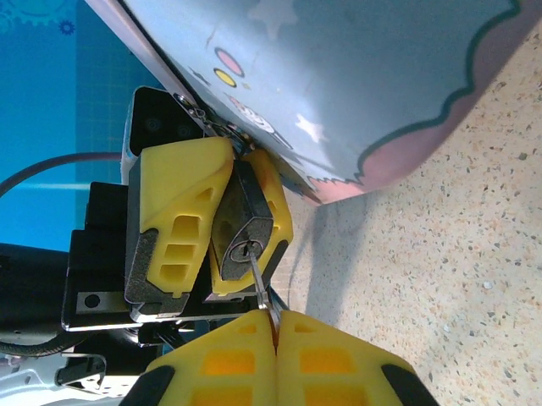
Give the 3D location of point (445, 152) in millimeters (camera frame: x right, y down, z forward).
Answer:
(100, -31, 189)

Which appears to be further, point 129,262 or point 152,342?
point 152,342

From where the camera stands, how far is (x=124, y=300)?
150 mm

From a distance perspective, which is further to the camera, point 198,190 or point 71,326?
point 71,326

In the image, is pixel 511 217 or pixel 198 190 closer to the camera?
pixel 198 190

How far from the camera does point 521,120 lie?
143mm

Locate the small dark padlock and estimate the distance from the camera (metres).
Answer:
[241,227], 0.102 metres

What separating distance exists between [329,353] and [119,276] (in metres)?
0.116

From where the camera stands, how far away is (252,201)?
0.331ft

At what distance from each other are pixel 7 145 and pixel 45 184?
10.3 cm

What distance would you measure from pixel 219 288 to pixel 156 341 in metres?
0.075

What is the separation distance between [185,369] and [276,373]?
0.017 metres

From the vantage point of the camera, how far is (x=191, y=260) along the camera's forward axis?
4.85 inches

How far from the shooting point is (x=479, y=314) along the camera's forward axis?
0.164m

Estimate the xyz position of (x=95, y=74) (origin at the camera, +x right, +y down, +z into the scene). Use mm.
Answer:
(-376, -280, 697)

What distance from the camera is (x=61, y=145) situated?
0.684 meters

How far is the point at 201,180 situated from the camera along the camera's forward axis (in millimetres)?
104

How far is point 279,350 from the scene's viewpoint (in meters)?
0.069

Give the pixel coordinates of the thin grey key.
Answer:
[260,280]

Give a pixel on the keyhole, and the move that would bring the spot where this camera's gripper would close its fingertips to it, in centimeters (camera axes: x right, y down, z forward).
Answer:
(246, 249), offset (-1.0, -2.0, 1.8)
